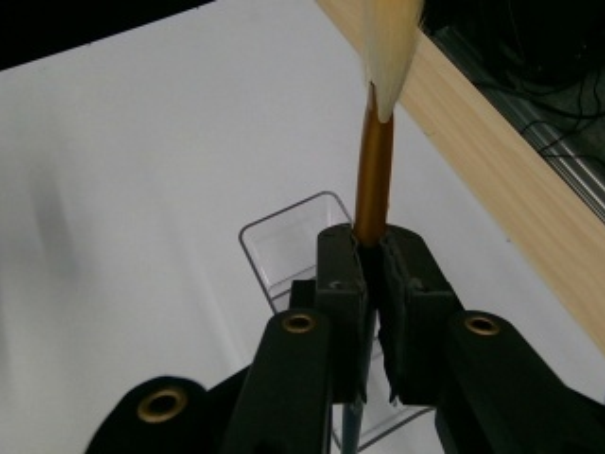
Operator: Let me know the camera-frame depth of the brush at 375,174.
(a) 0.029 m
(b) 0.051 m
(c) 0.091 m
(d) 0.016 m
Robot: c
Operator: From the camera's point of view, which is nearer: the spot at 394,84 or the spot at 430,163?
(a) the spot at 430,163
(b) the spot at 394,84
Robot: b
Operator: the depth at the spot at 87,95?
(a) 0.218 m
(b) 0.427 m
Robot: b
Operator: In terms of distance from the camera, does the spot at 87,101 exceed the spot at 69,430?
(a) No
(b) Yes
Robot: b
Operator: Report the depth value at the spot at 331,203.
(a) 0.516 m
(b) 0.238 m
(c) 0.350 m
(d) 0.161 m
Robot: c
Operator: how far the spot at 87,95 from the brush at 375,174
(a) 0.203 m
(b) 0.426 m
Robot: b
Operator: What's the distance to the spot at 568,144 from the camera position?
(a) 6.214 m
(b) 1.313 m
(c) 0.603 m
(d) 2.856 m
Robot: b
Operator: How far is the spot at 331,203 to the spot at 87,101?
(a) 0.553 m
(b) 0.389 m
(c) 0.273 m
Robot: c
